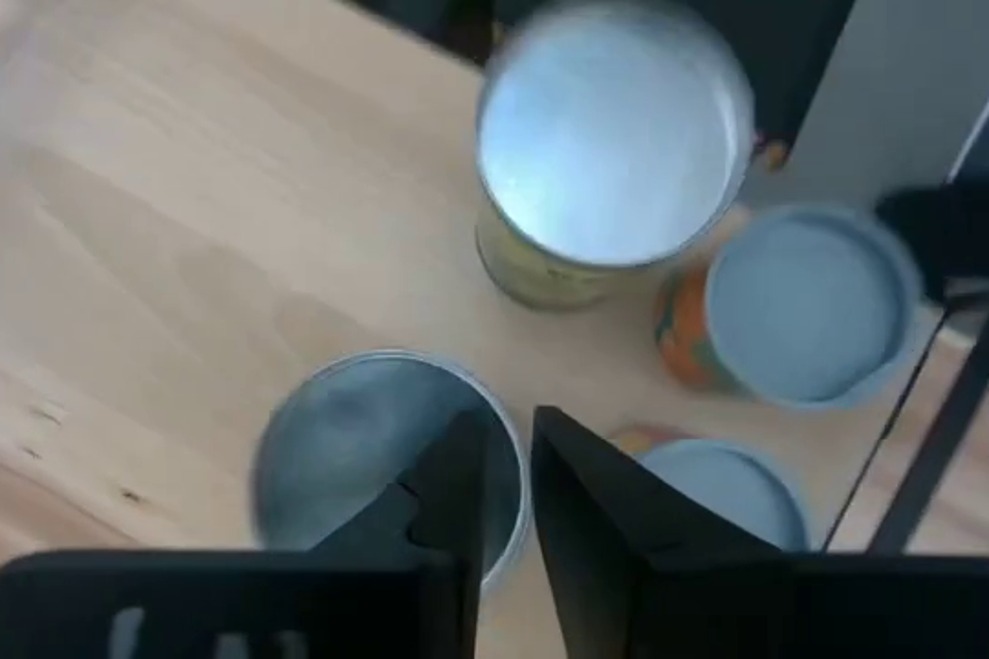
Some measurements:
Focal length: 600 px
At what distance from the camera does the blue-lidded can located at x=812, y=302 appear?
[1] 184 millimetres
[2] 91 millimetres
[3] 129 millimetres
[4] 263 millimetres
[1]

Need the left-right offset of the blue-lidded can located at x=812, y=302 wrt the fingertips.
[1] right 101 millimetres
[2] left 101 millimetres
[1]

